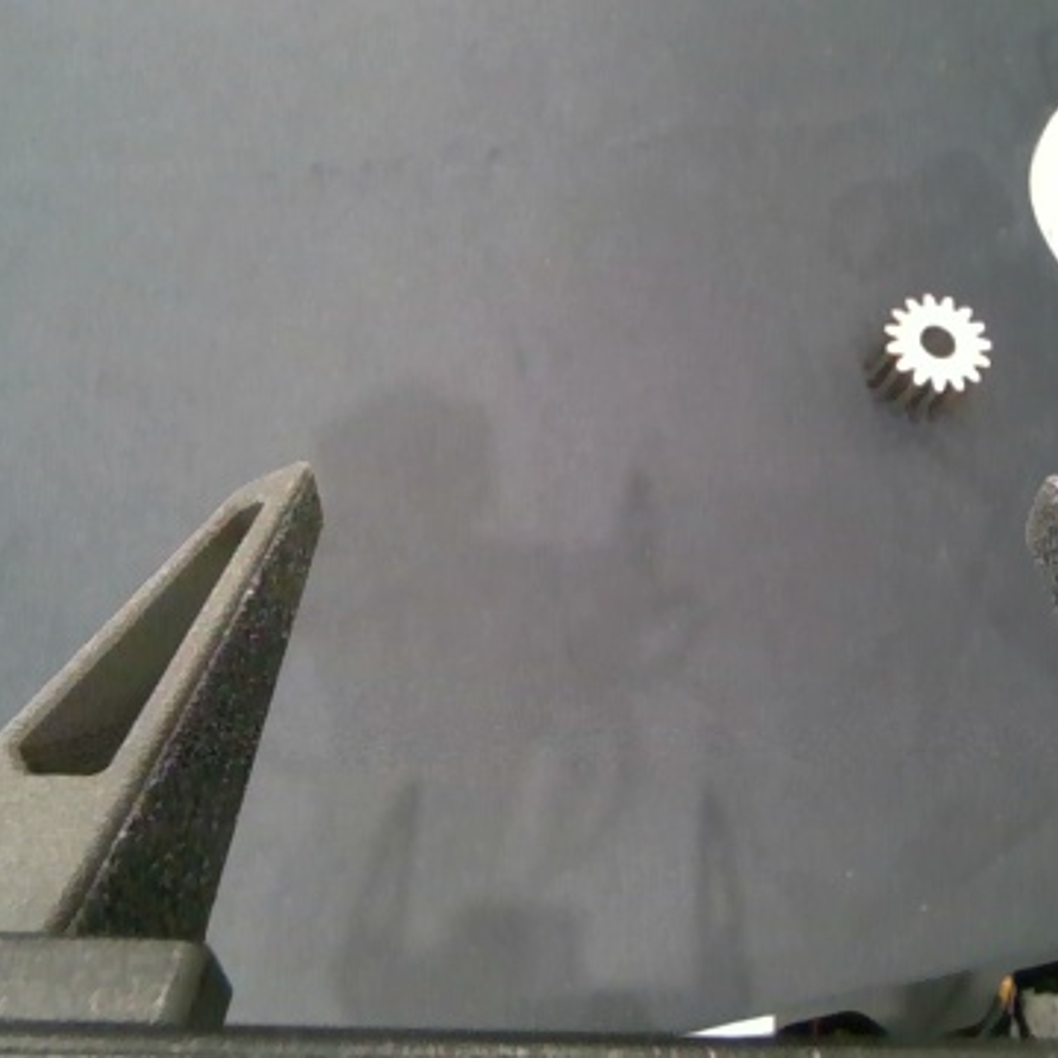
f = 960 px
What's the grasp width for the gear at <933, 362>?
3.9 centimeters
